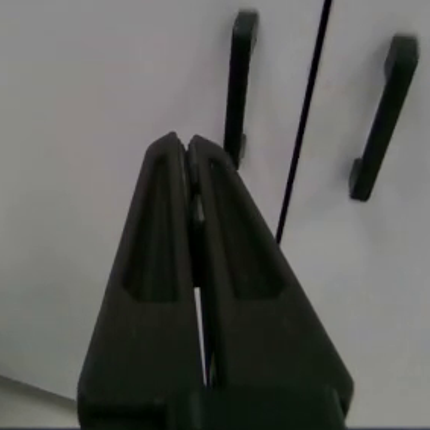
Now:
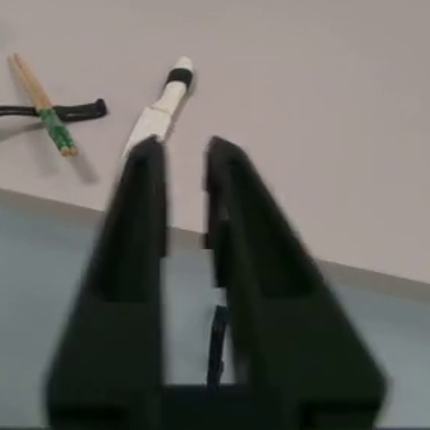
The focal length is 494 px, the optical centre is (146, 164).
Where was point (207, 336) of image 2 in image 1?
[221, 87]
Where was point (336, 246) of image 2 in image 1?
out of view
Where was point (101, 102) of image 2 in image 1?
out of view
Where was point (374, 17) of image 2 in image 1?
out of view
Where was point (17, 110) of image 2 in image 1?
out of view
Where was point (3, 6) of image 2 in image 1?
out of view
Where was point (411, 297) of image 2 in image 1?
out of view
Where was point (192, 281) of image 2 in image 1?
out of view
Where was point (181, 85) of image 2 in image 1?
out of view
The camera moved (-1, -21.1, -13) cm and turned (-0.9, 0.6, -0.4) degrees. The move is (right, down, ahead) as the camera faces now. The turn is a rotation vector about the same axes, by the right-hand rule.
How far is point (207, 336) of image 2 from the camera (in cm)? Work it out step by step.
Match in image 1: (221, 87)
Lens distortion: small
With the camera's turn undone = (221, 87) rotated by (0.9, -0.6, 0.4) degrees = (216, 80)
Shift in y = 80 - 336 = -256 px
Pixels from centre = 80 - 164 = -84 px
Depth = (focal length * move down - pixels from centre * move ahead) / shift = (494 * (-21.1) - (-84) * (-13)) / (-256) = (-10423.4 - 1092) / (-256) = -11515.4 / (-256) = 45.0 cm
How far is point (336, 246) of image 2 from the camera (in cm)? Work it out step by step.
Match in image 1: out of view, so can't triangulate
Estimated depth ≈ 33.0 cm
